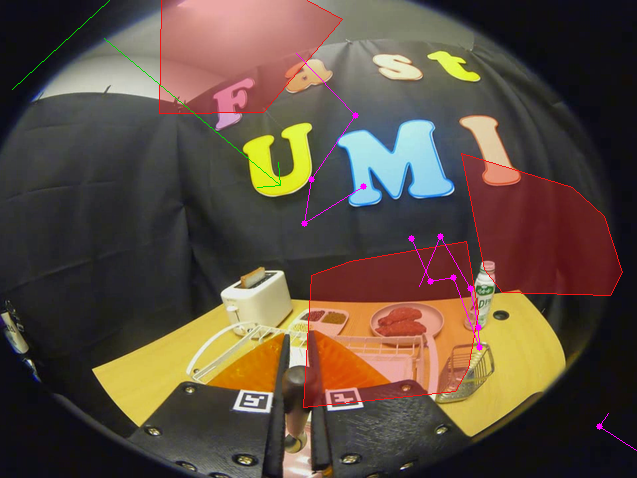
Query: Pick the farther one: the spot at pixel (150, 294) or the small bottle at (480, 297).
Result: the spot at pixel (150, 294)
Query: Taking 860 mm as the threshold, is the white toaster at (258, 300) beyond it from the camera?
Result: no
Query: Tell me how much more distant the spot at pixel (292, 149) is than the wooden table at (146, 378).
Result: 467 mm
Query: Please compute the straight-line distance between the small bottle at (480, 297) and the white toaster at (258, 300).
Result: 541 mm
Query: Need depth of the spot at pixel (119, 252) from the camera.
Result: 631 mm
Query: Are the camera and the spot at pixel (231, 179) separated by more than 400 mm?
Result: yes
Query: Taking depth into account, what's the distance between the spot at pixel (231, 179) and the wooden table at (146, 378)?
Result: 887 mm
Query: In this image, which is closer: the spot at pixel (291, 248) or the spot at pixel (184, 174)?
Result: the spot at pixel (291, 248)
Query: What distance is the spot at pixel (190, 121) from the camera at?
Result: 892 mm
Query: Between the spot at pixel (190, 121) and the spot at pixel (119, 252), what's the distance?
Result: 883 mm
